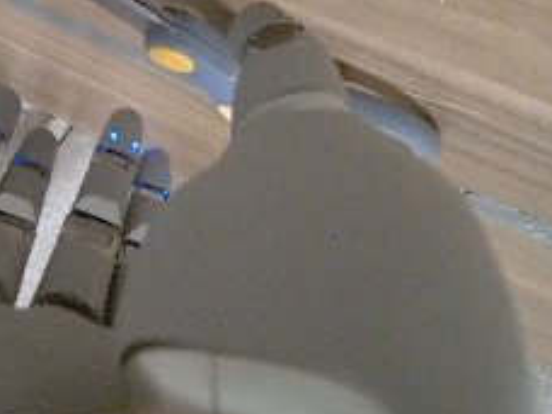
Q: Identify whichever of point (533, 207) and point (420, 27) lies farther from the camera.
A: point (533, 207)
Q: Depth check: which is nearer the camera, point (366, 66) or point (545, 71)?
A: point (545, 71)
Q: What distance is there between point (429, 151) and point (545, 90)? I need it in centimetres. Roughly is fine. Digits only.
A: 5
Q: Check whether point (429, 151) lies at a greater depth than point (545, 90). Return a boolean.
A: True
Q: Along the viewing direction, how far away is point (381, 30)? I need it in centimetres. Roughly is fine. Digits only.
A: 17
